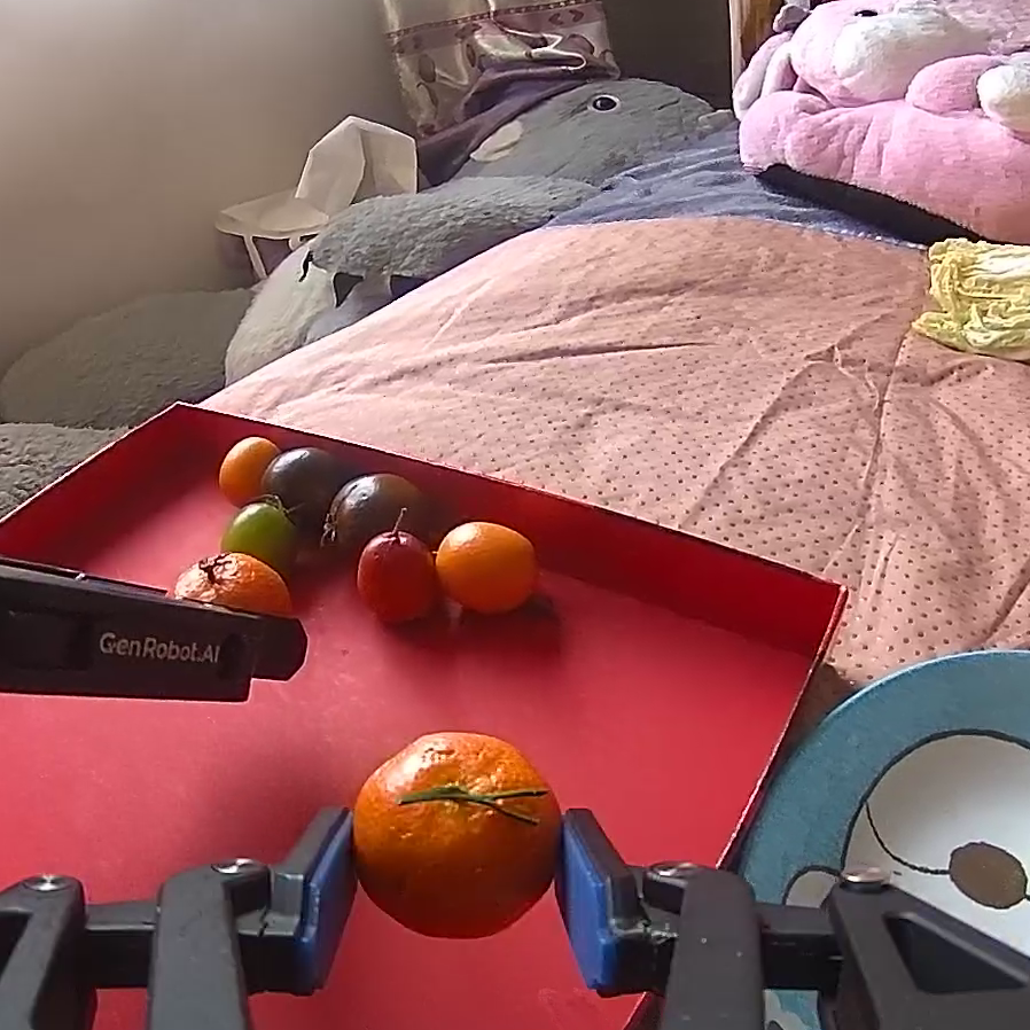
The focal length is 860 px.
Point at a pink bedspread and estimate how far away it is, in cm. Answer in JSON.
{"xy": [735, 383], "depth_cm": 40.6}
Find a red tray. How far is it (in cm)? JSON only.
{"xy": [660, 683], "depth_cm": 28.0}
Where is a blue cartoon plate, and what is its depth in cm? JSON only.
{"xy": [933, 777], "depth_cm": 23.4}
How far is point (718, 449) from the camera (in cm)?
37.0
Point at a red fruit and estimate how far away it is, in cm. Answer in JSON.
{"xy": [398, 579], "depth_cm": 30.4}
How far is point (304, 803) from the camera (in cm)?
26.4
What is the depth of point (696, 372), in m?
0.418
